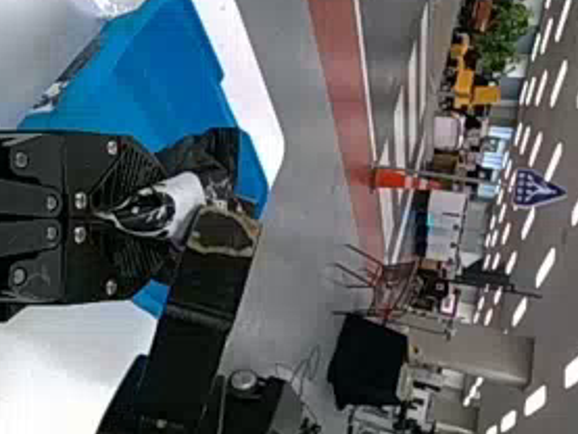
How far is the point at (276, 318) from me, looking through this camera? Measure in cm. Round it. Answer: 325 centimeters
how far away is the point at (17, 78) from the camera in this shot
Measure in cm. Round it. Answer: 35 centimeters
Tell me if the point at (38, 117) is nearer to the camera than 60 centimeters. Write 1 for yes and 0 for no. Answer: 1
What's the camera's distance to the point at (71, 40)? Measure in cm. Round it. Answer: 39 centimeters
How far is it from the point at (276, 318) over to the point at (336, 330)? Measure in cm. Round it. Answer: 180 centimeters
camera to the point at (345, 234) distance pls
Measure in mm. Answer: 4577 millimeters
